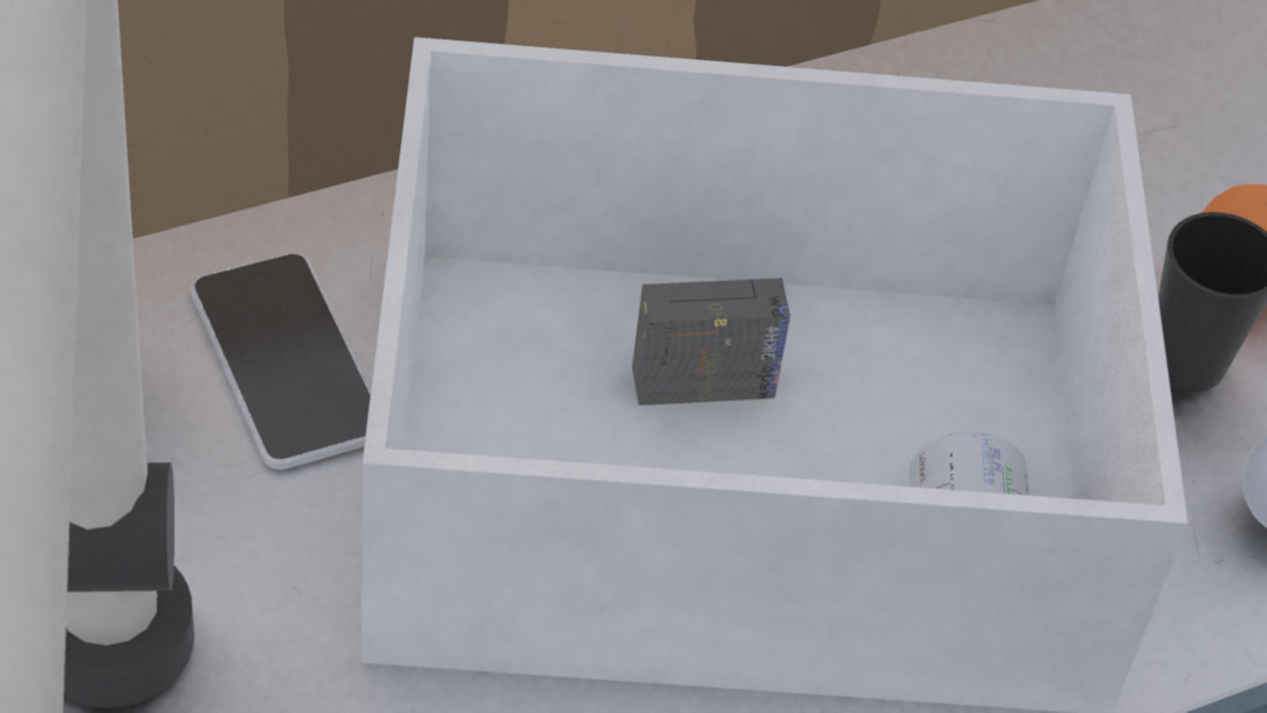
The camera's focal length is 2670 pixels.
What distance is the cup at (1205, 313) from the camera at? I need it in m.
1.52 m.

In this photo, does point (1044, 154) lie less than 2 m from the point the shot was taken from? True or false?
True.

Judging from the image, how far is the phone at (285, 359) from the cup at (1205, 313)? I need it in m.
0.52 m.

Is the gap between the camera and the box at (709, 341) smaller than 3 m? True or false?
True.

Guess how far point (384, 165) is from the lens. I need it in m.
2.11 m.

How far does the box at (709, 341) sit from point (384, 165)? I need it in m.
0.67 m.

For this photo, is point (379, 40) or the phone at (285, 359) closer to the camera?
The phone at (285, 359).

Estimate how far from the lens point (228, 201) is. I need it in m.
2.06 m.

